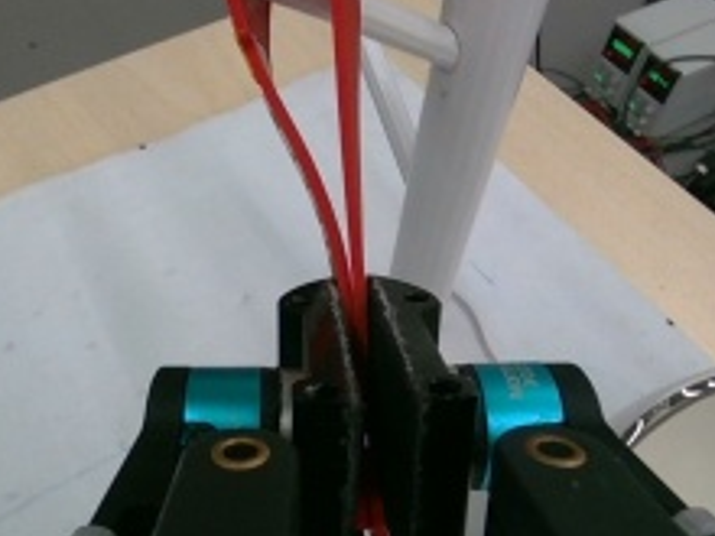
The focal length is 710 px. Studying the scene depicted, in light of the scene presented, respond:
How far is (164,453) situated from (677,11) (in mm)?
1377

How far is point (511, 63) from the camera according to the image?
0.15 meters

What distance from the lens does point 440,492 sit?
8.1 centimetres

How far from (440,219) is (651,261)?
0.14m

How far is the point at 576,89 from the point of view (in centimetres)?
139.2

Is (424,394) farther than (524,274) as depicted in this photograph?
No

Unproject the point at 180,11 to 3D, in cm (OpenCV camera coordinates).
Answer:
(-35.9, -51.6, 142.4)

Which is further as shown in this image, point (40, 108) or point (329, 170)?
point (40, 108)

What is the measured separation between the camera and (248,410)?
8.4cm

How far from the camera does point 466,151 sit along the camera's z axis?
16.9 cm

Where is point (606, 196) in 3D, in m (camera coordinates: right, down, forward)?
(0.106, -0.030, 0.320)

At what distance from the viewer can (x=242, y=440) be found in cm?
7.0

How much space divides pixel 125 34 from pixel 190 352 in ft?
4.20

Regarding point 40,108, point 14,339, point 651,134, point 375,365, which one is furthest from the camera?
point 651,134

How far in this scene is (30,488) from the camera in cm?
22.0

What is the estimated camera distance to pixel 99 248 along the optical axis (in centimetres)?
28.2

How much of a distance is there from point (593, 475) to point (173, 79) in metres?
0.35

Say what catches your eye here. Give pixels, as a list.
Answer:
- strap [307,105]
